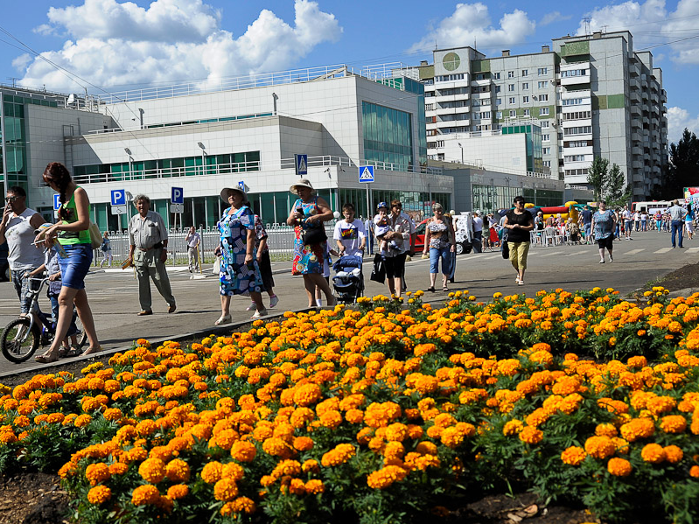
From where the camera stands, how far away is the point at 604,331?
5.77 metres

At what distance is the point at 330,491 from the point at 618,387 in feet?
4.96

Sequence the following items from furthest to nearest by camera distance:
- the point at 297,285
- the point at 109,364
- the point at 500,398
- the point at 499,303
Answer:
the point at 297,285, the point at 499,303, the point at 109,364, the point at 500,398

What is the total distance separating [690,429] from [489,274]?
17.6 meters

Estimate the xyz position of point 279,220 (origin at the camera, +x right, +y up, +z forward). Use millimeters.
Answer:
(-4376, 2571, 51320)

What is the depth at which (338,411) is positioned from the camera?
12.2 feet

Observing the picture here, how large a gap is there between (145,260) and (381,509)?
10977 mm

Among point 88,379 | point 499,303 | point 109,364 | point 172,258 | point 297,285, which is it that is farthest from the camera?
point 172,258

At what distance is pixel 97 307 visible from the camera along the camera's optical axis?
15942 millimetres

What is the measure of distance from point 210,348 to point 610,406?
3.52 meters

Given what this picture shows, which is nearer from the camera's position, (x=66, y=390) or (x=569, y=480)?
(x=569, y=480)

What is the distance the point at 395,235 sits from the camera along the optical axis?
13086mm

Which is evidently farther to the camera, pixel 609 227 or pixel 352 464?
pixel 609 227

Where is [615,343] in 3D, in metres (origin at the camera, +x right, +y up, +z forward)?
(1.83, -0.56, 5.69)

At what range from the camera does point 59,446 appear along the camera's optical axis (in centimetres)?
435

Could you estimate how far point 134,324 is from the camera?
11930mm

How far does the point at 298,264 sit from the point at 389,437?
7.99m

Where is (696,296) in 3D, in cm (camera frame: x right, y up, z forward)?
(280, -27, 665)

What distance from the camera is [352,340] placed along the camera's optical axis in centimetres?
559

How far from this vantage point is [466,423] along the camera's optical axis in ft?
11.5

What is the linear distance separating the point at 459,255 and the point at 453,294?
26.4 meters

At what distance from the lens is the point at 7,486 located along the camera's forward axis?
4.25 meters

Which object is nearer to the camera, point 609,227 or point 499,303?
point 499,303
